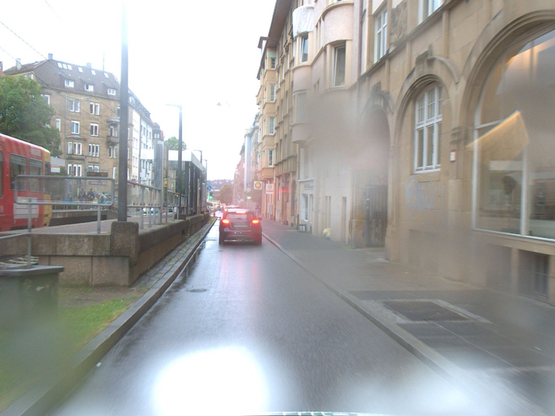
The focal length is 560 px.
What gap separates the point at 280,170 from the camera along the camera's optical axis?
4738 cm

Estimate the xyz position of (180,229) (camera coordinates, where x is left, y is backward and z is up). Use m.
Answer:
(3.10, -17.88, -0.65)

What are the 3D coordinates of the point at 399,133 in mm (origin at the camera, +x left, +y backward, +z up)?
(-3373, -15495, 1964)

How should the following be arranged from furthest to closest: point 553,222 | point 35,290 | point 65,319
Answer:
point 553,222
point 65,319
point 35,290

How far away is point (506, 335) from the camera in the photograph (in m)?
6.51

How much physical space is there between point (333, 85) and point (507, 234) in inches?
533

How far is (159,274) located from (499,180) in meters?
7.30

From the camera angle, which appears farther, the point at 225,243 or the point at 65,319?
the point at 225,243

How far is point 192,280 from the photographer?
40.0 ft

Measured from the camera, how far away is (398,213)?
15566 mm

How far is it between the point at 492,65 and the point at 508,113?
101cm

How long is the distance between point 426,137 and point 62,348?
10.4m

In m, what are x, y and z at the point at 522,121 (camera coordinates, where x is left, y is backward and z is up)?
(-4.15, -9.42, 1.40)

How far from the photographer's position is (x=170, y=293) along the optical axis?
10432 mm

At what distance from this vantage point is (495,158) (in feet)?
37.3

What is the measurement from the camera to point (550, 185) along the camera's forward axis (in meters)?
10.6

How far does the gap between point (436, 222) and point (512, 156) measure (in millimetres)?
2332

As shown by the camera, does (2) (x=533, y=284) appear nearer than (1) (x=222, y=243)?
Yes

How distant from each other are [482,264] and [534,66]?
400cm

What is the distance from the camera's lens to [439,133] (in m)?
13.2

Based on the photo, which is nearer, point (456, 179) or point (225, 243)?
point (456, 179)

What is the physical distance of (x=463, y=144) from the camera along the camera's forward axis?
11.1 metres

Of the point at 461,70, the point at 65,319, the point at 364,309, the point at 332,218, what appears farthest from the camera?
the point at 332,218
